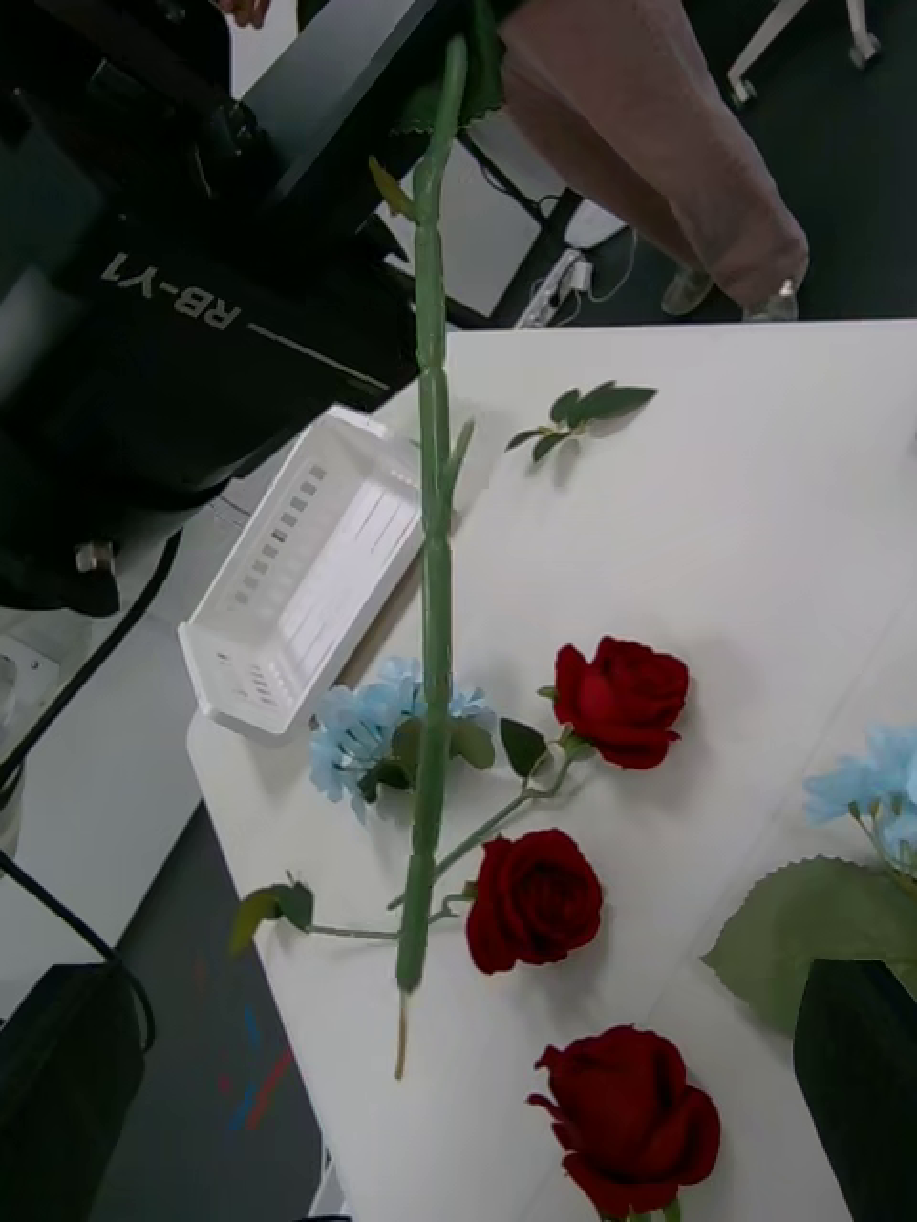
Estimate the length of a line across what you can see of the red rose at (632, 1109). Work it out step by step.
Real span ≈ 6.8 cm
Edge pixels: (568, 1152), (684, 1075)
Span in the image = √((684 − 568)² + (1152 − 1075)²) = 139 px
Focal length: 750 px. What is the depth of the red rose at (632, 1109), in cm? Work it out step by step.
Distance = focal length × real span ÷ span in the image = 750 × 6.8 ÷ 139 = 36.7 cm
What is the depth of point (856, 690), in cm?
41.5
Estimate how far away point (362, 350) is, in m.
0.188
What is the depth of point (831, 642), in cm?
43.8
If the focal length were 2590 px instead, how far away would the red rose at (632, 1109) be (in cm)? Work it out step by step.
Distance = focal length × real span ÷ span in the image = 2590 × 6.8 ÷ 139 = 126.7 cm
